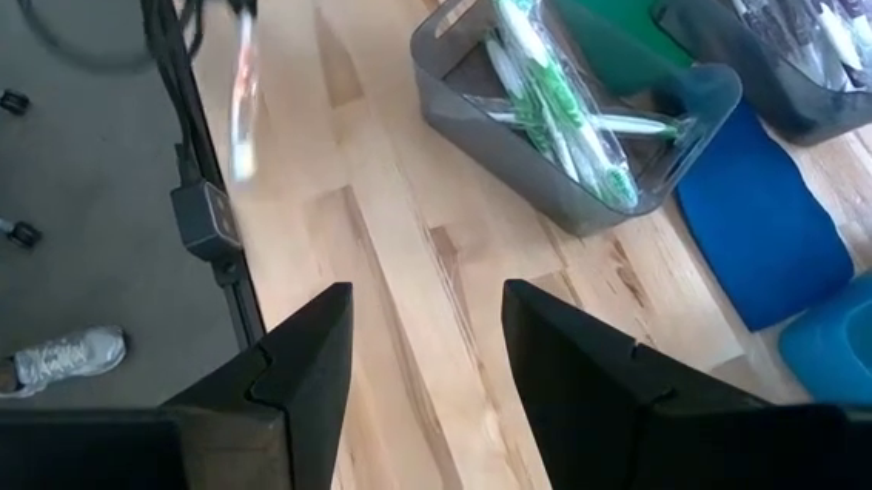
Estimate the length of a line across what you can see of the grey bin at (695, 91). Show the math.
Real span ≈ 14.5 cm
Edges: (494, 175), (609, 25)
Apparent span = √((609 − 494)² + (175 − 25)²) = 189 px
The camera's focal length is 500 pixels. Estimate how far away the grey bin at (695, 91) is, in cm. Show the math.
Depth = focal length × real span / apparent span = 500 × 14.5 / 189 = 38.4 cm
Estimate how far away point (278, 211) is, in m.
0.40
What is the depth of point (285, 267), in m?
0.38
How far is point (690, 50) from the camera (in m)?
0.42
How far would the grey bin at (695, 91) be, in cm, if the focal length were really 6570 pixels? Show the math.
Depth = focal length × real span / apparent span = 6570 × 14.5 / 189 = 504.0 cm
